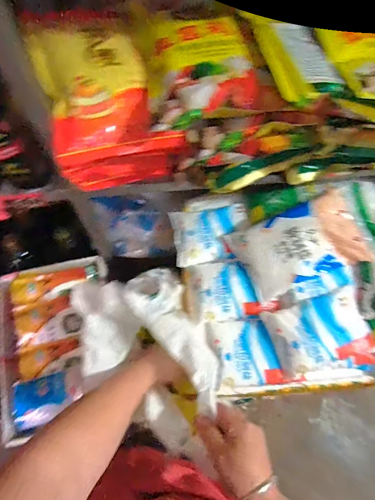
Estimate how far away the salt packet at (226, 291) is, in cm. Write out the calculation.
Edge pixels: (183, 298), (257, 298)
True size ≈ 13.9 cm
Size in pixels = 257 − 183 = 74 px
Focal length ≈ 340 px
Depth = focal length × true size ÷ size in pixels = 340 × 13.9 ÷ 74 = 63.9 cm
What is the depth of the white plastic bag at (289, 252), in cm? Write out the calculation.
Edge pixels: (258, 298), (346, 261)
True size ≈ 17.2 cm
Size in pixels = √((346 − 258)² + (298 − 261)²) = 95 px
Depth = focal length × true size ÷ size in pixels = 340 × 17.2 ÷ 95 = 61.6 cm
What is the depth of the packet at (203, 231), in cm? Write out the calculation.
Edge pixels: (173, 232), (247, 220)
True size ≈ 14.9 cm
Size in pixels = √((247 − 173)² + (232 − 220)²) = 75 px
Depth = focal length × true size ÷ size in pixels = 340 × 14.9 ÷ 75 = 67.5 cm
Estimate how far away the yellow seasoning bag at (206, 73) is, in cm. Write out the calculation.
Edge pixels: (146, 73), (255, 73)
True size ≈ 13.3 cm
Size in pixels = 255 − 146 = 109 px
Depth = focal length × true size ÷ size in pixels = 340 × 13.3 ÷ 109 = 41.5 cm
